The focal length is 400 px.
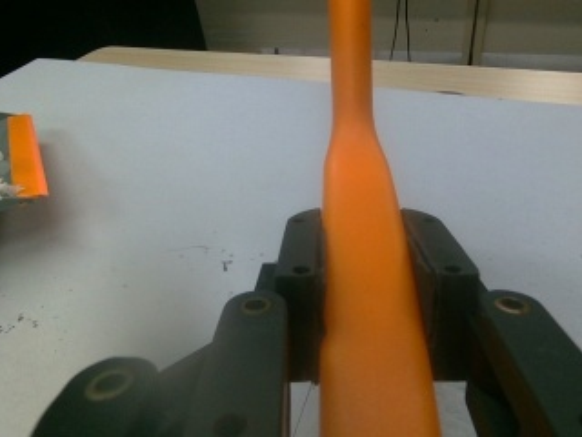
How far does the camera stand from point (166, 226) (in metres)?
0.267

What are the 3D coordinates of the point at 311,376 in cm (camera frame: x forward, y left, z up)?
(8.0, -0.4, -3.2)

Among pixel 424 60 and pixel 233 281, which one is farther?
pixel 424 60

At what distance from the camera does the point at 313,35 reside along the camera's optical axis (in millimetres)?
1471

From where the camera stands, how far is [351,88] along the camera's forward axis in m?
0.155

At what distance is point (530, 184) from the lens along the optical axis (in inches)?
9.17

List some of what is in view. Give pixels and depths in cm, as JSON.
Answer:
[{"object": "orange handle", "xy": [364, 274], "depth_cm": 8.7}]

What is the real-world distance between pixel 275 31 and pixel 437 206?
4.888 feet

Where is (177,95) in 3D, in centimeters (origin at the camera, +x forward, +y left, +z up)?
(41.3, 11.5, 12.5)

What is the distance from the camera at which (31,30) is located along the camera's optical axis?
96.7 cm

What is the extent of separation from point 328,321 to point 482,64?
4.825 ft

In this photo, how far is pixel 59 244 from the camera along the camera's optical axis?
0.274 m

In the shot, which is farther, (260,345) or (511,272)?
(511,272)

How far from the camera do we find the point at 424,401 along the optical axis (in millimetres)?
68

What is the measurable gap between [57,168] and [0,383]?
197 mm

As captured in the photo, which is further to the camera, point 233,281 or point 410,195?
point 410,195

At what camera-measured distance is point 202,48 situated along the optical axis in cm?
133.4

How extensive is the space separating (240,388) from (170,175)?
0.276 meters
